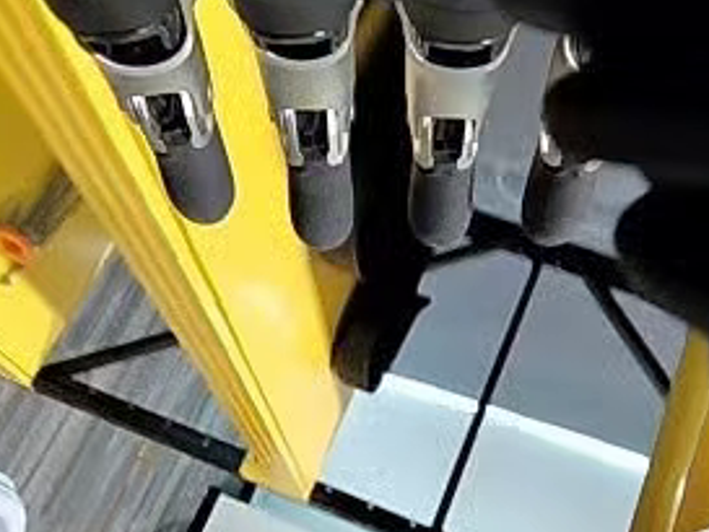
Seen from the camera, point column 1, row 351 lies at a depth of 0.87m.
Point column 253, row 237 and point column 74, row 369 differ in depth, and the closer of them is point column 253, row 237.
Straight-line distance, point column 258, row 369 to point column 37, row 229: 0.43m.
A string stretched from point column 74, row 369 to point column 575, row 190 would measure 0.90m.
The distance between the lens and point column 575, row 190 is 0.15m.
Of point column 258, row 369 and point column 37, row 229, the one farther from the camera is point column 37, row 229.
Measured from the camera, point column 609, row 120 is 0.06m away.
